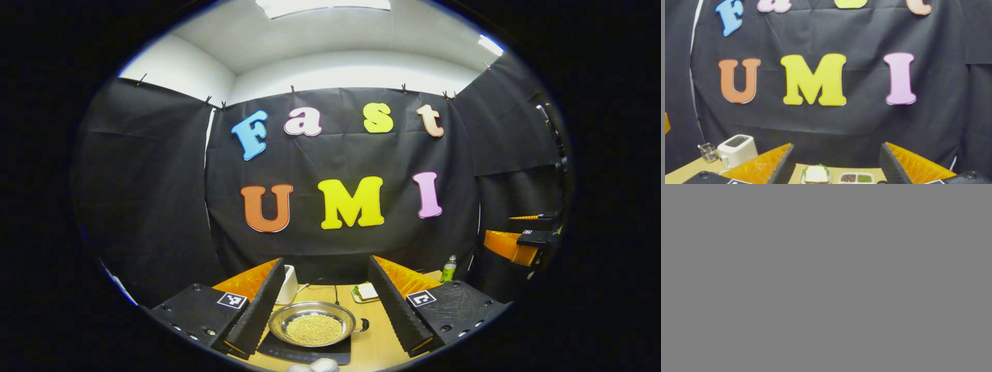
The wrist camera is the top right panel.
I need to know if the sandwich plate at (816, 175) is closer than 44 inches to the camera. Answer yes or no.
Yes.
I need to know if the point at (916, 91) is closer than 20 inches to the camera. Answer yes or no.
No.
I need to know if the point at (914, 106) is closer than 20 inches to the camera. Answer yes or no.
No.
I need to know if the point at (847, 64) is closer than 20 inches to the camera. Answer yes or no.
No.
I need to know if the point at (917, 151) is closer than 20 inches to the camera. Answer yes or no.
No.
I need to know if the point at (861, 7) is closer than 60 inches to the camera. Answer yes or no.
Yes.
